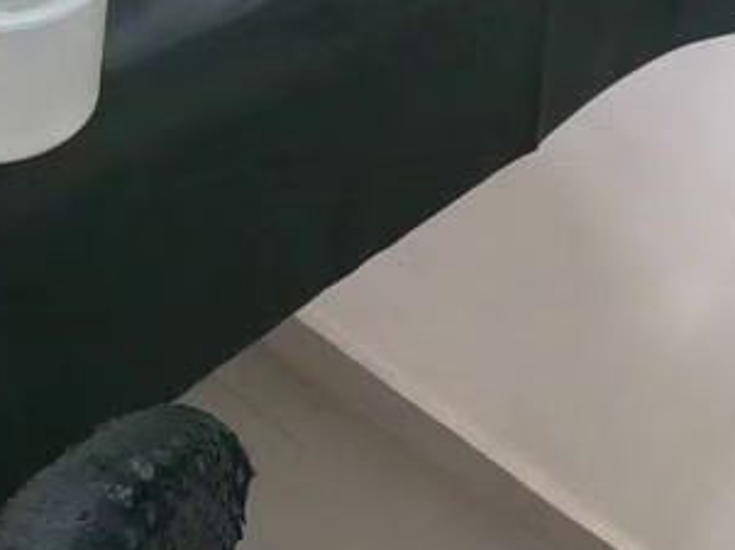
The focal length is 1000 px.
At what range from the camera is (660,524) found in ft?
2.905

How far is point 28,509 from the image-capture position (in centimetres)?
7.5

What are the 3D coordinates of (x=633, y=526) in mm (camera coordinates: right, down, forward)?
(255, 239, 908)

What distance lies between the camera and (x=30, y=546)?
0.231 feet

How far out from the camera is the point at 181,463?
0.087 meters

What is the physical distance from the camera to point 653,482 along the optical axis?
0.861 meters

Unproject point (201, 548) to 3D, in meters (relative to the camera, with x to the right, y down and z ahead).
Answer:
(-0.015, 0.024, 0.089)

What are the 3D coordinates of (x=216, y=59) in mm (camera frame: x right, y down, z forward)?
(-39, -57, 273)

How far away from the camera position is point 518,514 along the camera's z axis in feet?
3.012

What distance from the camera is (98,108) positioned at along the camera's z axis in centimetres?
25.0

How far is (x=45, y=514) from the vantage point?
7.4cm

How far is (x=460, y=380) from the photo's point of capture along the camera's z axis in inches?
36.95
